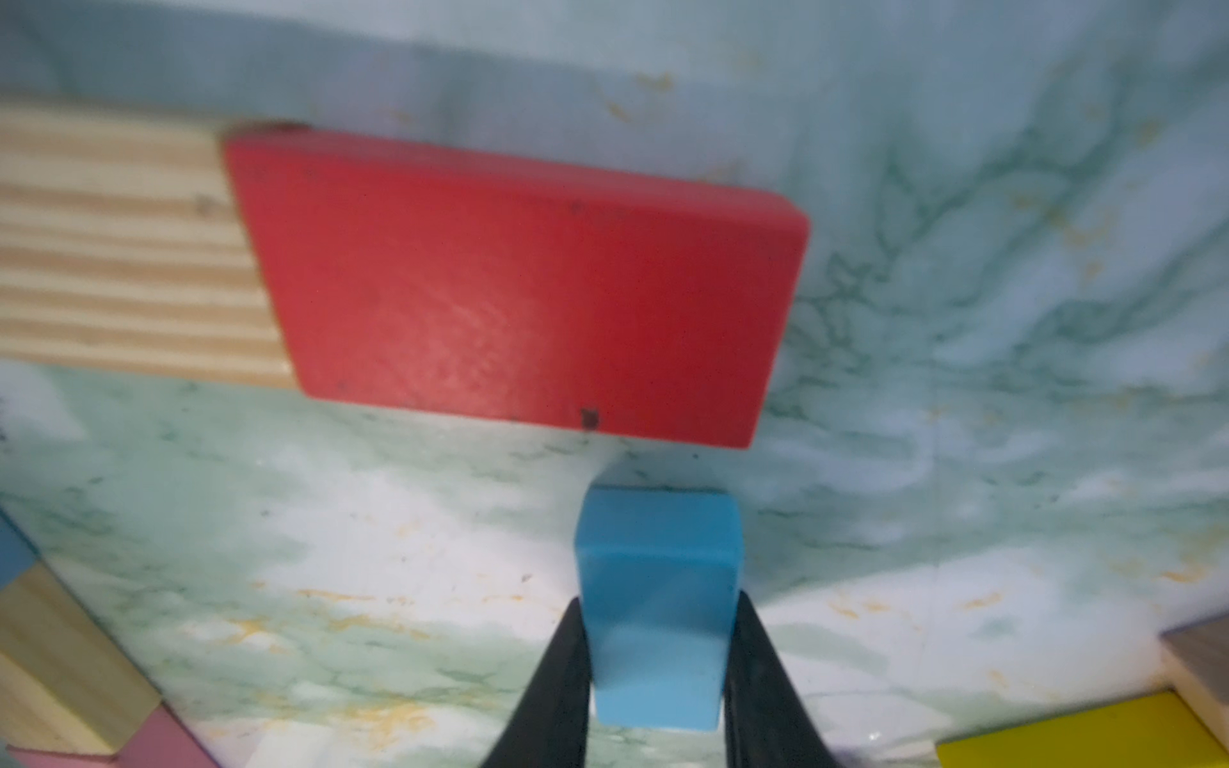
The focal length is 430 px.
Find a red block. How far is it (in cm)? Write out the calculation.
Location: (493, 286)
Opposite edges: (258, 255), (783, 327)
Apparent span = sqrt((783 - 258)^2 + (327 - 255)^2) = 530 px
Actual span: about 6.1 cm
Distance from the camera = focal length * actual span / apparent span = 430 * 6.1 / 530 = 4.9 cm
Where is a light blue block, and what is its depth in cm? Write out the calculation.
Location: (659, 542)
Opposite edges: (581, 605), (735, 612)
Apparent span = sqrt((735 - 581)^2 + (612 - 605)^2) = 154 px
Actual span: about 2.8 cm
Distance from the camera = focal length * actual span / apparent span = 430 * 2.8 / 154 = 7.8 cm
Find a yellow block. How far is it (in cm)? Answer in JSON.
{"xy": [1146, 731], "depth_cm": 10.7}
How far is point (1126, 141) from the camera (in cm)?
5.4
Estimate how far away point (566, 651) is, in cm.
7.4
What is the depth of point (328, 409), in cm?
7.6
